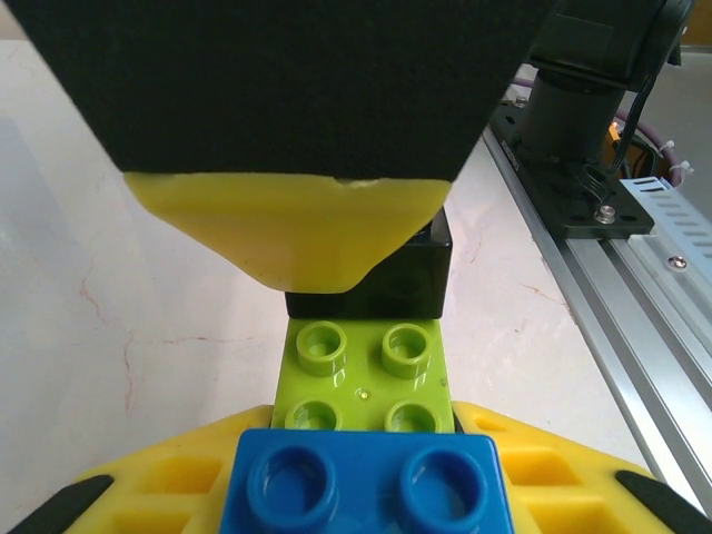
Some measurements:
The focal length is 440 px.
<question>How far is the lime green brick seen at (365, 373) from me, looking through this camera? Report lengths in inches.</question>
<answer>3.1</answer>
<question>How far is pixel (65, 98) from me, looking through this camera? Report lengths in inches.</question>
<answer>16.0</answer>
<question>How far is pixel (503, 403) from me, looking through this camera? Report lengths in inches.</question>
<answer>7.7</answer>
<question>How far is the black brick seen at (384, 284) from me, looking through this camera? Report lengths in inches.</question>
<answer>3.2</answer>
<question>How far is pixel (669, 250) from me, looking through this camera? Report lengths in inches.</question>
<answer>11.0</answer>
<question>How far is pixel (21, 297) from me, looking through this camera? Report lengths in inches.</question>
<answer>9.0</answer>
